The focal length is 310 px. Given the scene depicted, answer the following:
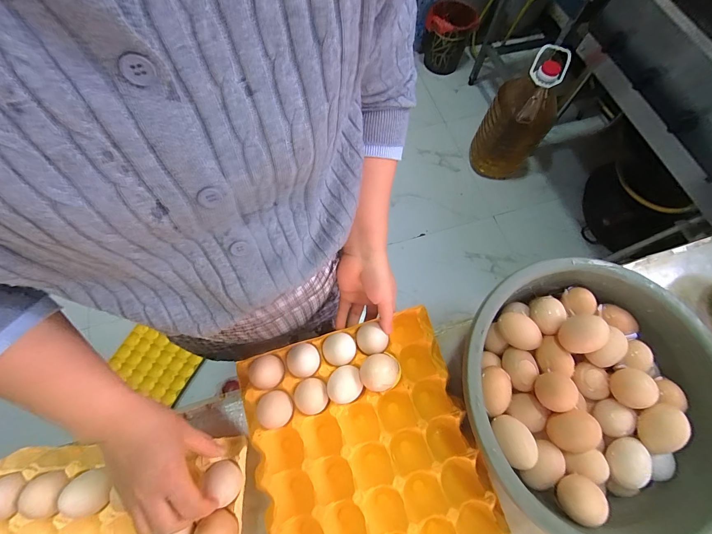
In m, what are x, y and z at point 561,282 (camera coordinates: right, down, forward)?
(0.288, 0.022, 0.439)

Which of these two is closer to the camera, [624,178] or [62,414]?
[62,414]

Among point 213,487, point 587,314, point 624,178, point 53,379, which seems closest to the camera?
point 53,379

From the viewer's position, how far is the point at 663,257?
54.9 cm

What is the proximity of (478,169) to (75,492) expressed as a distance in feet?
4.981

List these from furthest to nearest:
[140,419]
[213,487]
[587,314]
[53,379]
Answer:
1. [587,314]
2. [213,487]
3. [140,419]
4. [53,379]

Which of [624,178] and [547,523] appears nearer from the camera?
[547,523]

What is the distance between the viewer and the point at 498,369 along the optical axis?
385 mm

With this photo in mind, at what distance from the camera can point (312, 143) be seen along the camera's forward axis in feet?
0.713

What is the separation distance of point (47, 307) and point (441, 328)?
459mm

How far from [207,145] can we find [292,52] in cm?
7.4

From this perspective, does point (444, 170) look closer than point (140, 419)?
No

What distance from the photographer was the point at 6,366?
25.4 centimetres

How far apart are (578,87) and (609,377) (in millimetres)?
1247

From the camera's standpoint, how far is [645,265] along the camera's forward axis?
1.778 ft

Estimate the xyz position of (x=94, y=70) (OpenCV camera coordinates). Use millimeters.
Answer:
(-122, -92, 146)

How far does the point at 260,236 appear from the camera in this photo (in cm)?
26.9

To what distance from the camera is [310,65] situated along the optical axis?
0.617 feet

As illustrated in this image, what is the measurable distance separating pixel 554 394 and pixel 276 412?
0.326 meters

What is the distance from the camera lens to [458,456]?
39.1 centimetres

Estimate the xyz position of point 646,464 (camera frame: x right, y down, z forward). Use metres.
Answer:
(0.328, 0.223, 0.353)

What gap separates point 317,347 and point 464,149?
1344 mm

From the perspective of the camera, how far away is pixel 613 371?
1.310 feet
